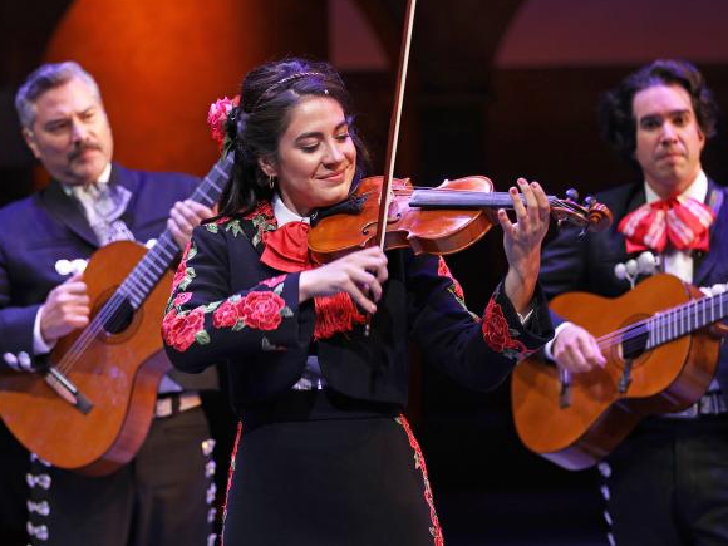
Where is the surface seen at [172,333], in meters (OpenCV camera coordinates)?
(-0.32, 0.10, 4.88)

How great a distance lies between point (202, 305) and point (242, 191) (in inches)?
16.7

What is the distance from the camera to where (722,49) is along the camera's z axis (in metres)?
14.7

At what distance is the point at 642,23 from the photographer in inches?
582

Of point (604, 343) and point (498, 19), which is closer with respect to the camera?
point (604, 343)

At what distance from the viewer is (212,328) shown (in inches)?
188

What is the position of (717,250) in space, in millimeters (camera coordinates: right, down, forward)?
(796, -51, 6678)

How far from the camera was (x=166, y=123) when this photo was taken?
14.9 metres

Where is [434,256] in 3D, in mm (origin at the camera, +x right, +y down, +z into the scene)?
(123, -28, 5131)

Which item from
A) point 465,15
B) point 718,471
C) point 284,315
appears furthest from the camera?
point 465,15

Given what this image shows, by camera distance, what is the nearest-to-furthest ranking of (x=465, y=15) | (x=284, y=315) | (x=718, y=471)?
(x=284, y=315) < (x=718, y=471) < (x=465, y=15)

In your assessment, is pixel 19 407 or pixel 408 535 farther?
pixel 19 407

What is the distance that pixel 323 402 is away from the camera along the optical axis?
491 centimetres

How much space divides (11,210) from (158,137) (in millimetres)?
7564

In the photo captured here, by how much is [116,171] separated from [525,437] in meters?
1.20

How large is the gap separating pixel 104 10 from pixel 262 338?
10164 mm

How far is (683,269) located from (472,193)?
220cm

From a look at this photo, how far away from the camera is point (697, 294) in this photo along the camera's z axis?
6.59 metres

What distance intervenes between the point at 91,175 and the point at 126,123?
762 centimetres

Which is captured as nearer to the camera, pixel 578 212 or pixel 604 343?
pixel 578 212

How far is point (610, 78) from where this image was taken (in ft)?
48.2

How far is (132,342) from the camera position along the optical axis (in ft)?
22.4

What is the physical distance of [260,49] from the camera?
49.1 ft
